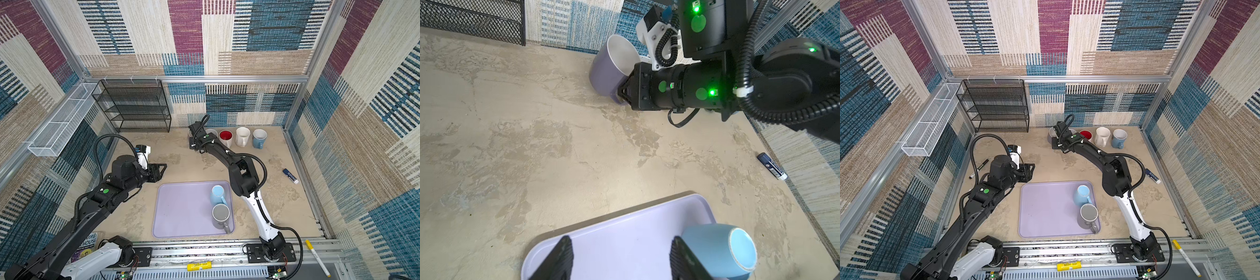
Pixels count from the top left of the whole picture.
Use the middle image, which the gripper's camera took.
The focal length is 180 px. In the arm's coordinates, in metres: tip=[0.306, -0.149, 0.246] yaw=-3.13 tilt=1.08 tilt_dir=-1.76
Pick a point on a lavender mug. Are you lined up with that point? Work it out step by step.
Lavender mug: at (610, 72)
Spot straight below the gripper: (568, 262)
Gap right in the image: about 0.018 m
Gap up in the image: about 0.285 m
Image right, in the arm's axes = (cos(yaw), sin(yaw)) = (cos(-3.13), sin(-3.13)) = (-1.000, -0.012)
Image up, in the arm's axes = (-sin(yaw), cos(yaw)) = (0.012, -1.000)
Move = gap right * image right + gap up * image up = 0.018 * (-1.000, -0.012) + 0.285 * (0.012, -1.000) = (-0.015, -0.285) m
New position = tip + move = (0.306, -0.149) + (-0.015, -0.285) = (0.291, -0.434) m
Distance to move = sqrt((-0.015)^2 + (-0.285)^2) = 0.285 m
Lined up (within 0.02 m)? 0.285 >= 0.02, so no
